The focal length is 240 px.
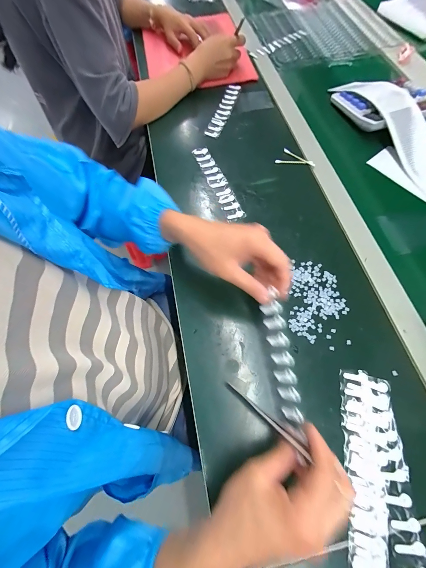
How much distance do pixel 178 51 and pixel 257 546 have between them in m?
0.96

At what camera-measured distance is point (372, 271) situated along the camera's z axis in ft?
1.28

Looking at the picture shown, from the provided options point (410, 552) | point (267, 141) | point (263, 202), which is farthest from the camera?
point (267, 141)

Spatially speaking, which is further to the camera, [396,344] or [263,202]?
[263,202]

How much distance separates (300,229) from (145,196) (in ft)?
0.85

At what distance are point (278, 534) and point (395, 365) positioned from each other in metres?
0.25

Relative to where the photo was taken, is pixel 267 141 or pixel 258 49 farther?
pixel 258 49

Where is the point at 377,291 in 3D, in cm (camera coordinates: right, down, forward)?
(25.4, 1.2, 37.8)

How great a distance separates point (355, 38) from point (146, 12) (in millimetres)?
600

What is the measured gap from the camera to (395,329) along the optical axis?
0.35 m

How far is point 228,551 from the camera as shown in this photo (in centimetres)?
20.7

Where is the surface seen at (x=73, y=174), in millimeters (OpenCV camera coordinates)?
(-188, -148, 330)

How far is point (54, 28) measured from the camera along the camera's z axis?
16.83 inches

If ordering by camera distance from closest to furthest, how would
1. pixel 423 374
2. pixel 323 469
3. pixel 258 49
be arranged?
pixel 323 469, pixel 423 374, pixel 258 49

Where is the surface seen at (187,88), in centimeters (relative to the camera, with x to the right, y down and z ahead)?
(-6.0, -46.0, 57.5)

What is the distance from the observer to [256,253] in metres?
0.28

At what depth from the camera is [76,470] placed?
20.6cm

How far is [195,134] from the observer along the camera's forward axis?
1.787 ft

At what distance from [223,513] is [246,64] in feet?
2.92

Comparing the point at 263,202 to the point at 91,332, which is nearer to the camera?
the point at 91,332

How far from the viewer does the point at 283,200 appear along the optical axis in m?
0.45

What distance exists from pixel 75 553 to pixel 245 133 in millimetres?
710

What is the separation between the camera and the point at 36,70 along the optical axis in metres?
0.54
